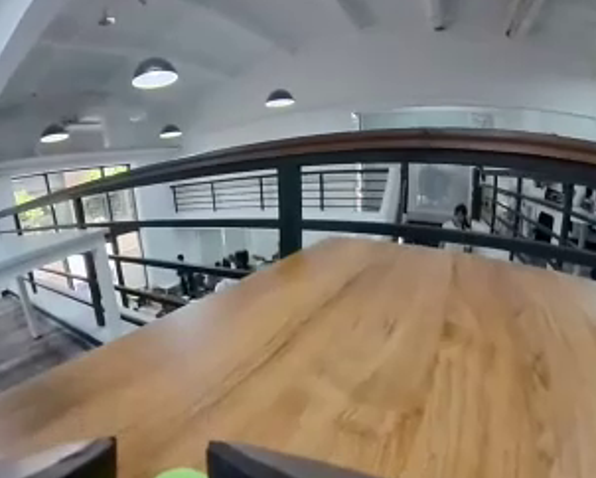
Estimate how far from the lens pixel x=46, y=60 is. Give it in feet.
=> 10.3
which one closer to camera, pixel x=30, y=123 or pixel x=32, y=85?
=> pixel x=32, y=85
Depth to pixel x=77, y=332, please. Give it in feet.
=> 5.0
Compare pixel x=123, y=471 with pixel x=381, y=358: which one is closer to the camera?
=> pixel x=123, y=471
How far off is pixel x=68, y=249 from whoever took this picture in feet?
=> 3.0
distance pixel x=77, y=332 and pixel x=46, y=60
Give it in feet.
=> 14.1
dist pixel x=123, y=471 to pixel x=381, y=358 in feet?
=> 0.7
